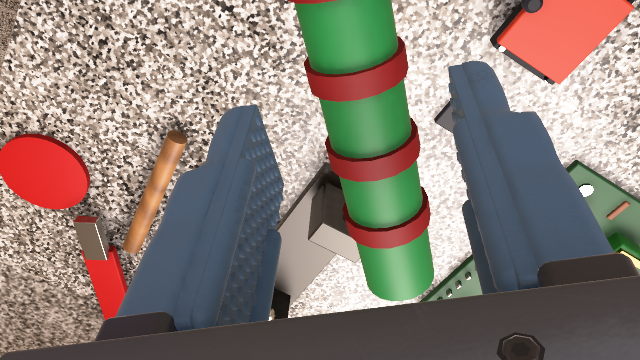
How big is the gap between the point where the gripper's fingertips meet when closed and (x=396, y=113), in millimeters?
24

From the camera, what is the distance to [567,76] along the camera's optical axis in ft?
1.64

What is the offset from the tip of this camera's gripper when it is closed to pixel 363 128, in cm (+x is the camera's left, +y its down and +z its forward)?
(-0.3, -0.2, 1.8)

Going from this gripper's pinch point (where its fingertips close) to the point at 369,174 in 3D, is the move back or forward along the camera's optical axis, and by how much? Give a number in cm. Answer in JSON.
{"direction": "forward", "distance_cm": 2.6}

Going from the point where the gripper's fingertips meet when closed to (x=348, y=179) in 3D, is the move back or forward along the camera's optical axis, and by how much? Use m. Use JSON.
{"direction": "forward", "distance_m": 0.031}

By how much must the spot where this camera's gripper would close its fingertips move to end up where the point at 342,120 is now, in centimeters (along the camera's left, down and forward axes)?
(0.4, -0.5, 1.9)

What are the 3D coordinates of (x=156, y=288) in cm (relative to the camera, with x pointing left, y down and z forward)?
(2.8, 1.9, 9.5)

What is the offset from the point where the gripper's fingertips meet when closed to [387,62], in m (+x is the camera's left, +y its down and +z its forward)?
(-0.009, -0.020, 0.007)

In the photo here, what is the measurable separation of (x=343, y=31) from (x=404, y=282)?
101mm

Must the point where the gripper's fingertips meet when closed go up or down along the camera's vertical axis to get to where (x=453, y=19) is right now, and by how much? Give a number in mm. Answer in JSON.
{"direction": "up", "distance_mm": 133}

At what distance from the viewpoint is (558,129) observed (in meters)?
0.57

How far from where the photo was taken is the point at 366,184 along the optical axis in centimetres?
18.3

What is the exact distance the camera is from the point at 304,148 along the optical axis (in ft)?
1.96

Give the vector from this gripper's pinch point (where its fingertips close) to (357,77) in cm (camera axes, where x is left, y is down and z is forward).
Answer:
(0.0, -1.6, 0.6)

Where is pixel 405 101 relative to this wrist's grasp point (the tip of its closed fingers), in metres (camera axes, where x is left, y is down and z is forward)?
(-0.016, -0.011, 0.023)

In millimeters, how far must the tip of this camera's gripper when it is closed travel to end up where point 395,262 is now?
69

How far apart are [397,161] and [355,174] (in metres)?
0.01

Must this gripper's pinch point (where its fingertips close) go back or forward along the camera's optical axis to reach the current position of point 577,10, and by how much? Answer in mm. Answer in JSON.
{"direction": "forward", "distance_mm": 312}

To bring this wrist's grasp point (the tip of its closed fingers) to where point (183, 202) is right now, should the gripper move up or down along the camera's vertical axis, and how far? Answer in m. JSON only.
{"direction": "down", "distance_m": 0.019}
